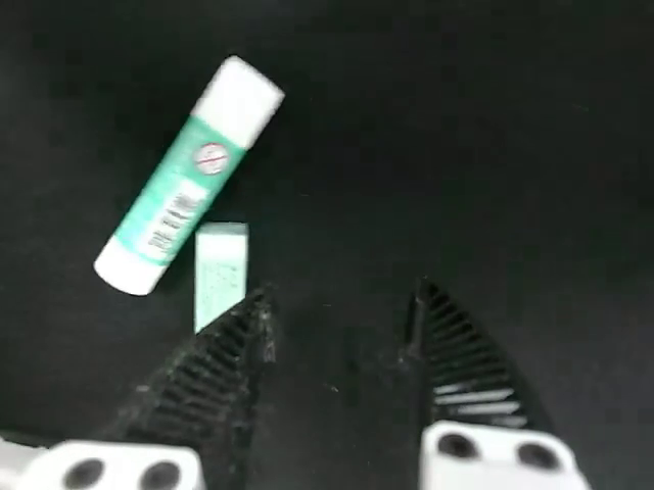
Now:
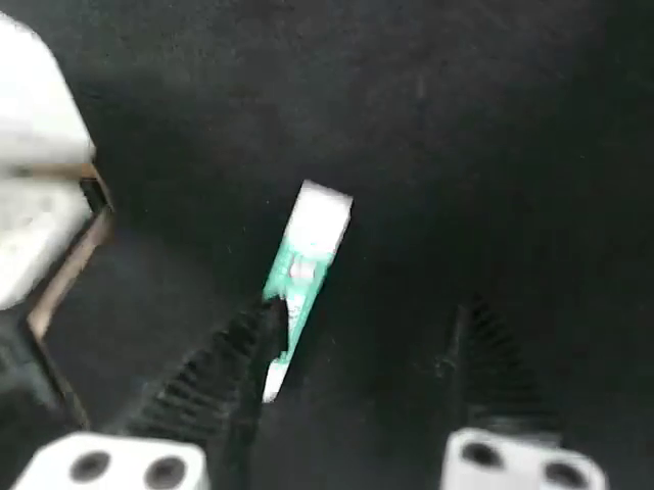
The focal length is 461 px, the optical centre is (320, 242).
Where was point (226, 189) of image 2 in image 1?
[146, 48]
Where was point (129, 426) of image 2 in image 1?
on the gripper
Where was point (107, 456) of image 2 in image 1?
on the gripper
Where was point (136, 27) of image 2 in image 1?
out of view
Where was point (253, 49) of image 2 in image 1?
out of view
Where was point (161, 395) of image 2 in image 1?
on the gripper
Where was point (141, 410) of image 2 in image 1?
on the gripper
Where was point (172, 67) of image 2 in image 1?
out of view
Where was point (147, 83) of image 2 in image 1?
out of view
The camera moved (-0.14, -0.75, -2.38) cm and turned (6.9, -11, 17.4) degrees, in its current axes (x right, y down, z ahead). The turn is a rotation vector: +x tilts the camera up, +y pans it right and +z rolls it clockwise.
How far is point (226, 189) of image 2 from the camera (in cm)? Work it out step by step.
Match in image 1: (146, 48)
Lens distortion: small
Corrected for the turn = (146, 48) rotated by (-6.9, 11, -17.4) degrees = (208, 161)
Disparity in y = 161 - 189 = -28 px
Pixels from centre = 161 - 242 = -81 px
Depth = (focal length · move down - pixels from centre · move ahead) / disparity = (461 · (-0.75) - (-81) · (-2.38)) / (-28) = (-345.75 - 192.78) / (-28) = -538.53 / (-28) = 19.2 cm
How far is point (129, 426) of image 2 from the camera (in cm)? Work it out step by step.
Match in image 1: it moves with the camera, so can't triangulate
Depth by eye ≈ 8.4 cm
